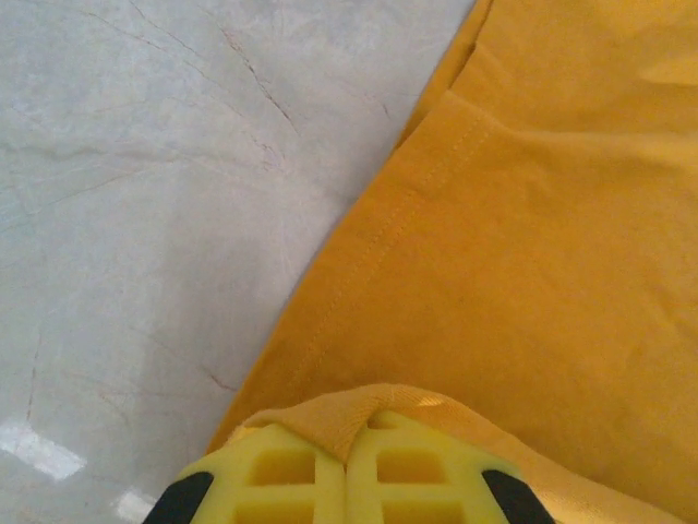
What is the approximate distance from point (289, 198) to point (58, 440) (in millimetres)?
114

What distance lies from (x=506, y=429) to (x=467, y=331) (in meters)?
0.047

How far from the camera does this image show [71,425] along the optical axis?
0.465 ft

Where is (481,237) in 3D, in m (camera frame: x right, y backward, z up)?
(0.059, -0.181, 0.011)

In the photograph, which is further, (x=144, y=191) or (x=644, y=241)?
(x=644, y=241)

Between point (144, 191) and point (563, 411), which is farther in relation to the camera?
point (563, 411)

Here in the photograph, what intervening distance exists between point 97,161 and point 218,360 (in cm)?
8.1

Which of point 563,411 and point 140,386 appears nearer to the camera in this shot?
point 140,386

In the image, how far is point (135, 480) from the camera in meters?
0.147

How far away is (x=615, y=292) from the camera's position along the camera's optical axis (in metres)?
0.203

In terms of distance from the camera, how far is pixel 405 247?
6.74 inches

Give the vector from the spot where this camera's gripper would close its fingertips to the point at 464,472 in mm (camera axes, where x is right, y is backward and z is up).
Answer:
(17, 30, 4)

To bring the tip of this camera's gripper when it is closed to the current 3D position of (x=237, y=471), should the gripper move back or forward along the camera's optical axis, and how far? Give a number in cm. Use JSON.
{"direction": "back", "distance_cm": 2.8}

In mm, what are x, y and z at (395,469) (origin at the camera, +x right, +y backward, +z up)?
(9, -72, -35)

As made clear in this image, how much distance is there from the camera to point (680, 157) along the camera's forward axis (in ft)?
0.699

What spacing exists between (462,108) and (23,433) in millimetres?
198

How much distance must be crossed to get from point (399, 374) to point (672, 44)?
21.2cm

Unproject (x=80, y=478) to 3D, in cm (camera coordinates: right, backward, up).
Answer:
(-8.8, -14.2, -7.2)

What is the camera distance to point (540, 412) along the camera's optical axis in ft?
0.617

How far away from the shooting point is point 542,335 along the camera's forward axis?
0.190m

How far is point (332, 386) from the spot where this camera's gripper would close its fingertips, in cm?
7.2

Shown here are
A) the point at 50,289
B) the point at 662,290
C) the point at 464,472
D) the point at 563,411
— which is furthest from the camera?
the point at 662,290

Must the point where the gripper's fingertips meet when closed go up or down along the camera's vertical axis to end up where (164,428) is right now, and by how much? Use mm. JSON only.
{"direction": "down", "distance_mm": 23}

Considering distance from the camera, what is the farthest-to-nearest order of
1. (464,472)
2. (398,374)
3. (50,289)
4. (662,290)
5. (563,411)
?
(662,290), (563,411), (398,374), (50,289), (464,472)

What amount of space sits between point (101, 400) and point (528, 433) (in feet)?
0.560

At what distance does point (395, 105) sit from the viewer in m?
0.174

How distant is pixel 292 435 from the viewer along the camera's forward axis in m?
0.075
